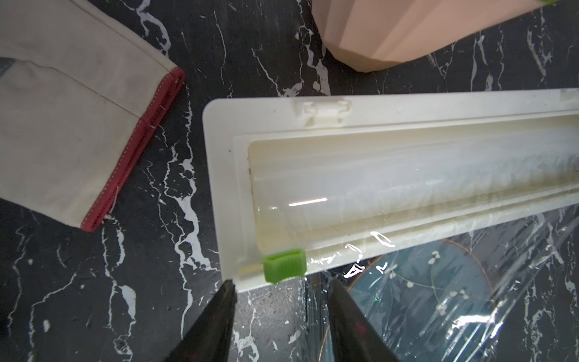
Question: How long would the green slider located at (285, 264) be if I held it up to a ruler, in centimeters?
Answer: 2.2 cm

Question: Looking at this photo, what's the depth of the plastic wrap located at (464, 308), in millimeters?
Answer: 252 mm

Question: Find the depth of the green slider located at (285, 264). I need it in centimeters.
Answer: 9.8 cm

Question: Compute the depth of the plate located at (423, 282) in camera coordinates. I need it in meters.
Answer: 0.230 m

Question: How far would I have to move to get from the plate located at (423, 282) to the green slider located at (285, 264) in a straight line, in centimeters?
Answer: 21.9 cm

